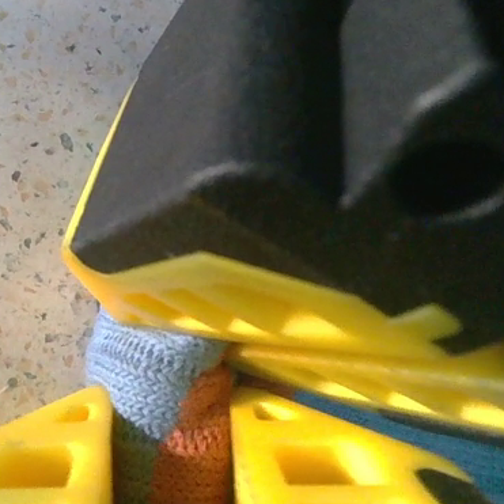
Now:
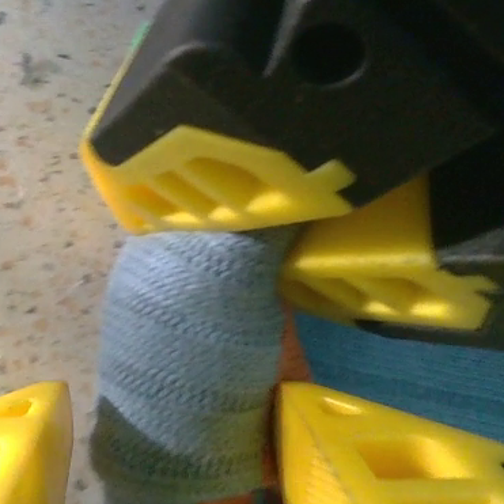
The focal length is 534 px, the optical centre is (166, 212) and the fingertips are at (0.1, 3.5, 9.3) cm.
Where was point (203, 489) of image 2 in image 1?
out of view
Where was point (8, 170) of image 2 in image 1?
out of view
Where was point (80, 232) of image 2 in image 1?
[4, 327]
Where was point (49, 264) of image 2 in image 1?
out of view
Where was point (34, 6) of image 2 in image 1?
out of view
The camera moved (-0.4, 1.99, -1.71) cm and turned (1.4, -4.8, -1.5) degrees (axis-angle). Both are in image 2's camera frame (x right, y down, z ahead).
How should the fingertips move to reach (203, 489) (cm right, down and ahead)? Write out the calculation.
Match in image 1: out of view, so can't triangulate
Estimated depth ≈ 9.1 cm
Right of the camera = (x - centre x) × depth / focal length = (203 - 166) × 9.1 / 534 = 0.6 cm
Down from the camera = (y - centre y) × depth / focal length = (489 - 212) × 9.1 / 534 = 4.7 cm
Offset = (right, down, depth) - fingertips = (0.6, 4.7, 9.1) - (0.1, 3.5, 9.3) = (0.5, 1.2, -0.2) cm
Between the fingers? maybe
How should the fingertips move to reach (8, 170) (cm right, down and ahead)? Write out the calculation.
Match in image 1: out of view, so can't triangulate
Estimated depth ≈ 12.4 cm
Right of the camera = (x - centre x) × depth / focal length = (8 - 166) × 12.4 / 534 = -3.7 cm
Down from the camera = (y - centre y) × depth / focal length = (170 - 212) × 12.4 / 534 = -1.0 cm
Offset = (right, down, depth) - fingertips = (-3.7, -1.0, 12.4) - (0.1, 3.5, 9.3) = (-3.8, -4.5, 3.1) cm
Between the fingers? no
